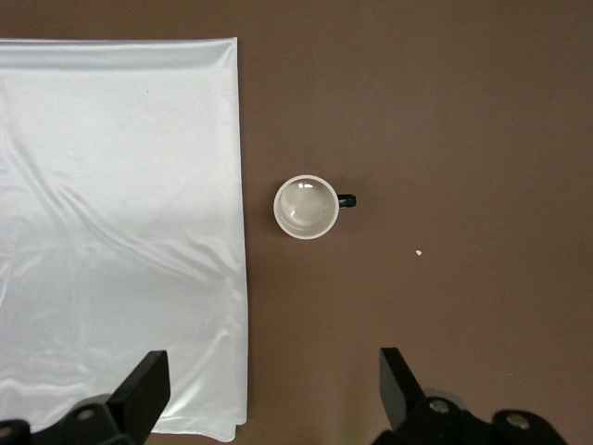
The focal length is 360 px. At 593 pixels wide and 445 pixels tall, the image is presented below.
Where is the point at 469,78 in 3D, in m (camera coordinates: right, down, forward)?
(0.277, -0.236, 0.577)

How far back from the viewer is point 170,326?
643mm

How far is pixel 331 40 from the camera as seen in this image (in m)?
0.569

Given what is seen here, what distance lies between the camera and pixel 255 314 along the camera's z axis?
642 mm

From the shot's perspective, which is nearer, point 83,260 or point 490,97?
point 490,97

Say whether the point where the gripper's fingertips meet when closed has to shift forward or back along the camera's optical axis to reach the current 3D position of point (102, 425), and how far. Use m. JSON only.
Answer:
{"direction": "back", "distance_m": 0.066}

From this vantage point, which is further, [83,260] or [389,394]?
[83,260]

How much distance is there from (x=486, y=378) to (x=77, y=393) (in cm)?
76.6

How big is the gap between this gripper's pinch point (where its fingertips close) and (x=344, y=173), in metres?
0.470

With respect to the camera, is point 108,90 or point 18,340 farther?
point 18,340

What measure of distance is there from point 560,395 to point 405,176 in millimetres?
513

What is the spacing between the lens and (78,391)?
66.3 cm

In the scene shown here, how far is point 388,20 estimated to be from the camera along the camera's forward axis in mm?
564

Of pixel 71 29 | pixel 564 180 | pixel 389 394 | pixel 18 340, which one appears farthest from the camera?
pixel 18 340

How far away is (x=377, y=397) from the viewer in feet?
2.197

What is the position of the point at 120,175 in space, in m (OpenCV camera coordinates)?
(-0.299, -0.081, 0.600)

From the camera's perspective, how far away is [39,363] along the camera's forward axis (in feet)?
2.144

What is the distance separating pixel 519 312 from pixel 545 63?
16.75 inches

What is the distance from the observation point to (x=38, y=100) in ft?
1.902

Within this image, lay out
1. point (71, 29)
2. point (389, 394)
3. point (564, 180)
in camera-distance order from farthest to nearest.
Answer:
point (564, 180)
point (71, 29)
point (389, 394)

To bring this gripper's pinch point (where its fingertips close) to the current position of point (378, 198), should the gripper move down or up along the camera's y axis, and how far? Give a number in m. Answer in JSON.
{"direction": "up", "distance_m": 0.102}

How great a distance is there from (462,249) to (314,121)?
13.31 inches

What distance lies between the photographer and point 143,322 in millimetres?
641

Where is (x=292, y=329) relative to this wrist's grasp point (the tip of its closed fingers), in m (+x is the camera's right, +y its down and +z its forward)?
(-0.001, 0.131, 0.483)

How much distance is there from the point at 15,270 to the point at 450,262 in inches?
30.11

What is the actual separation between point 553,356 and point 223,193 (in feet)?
2.194

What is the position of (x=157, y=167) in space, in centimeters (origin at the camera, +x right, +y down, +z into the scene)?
(-23.7, -9.5, 59.9)
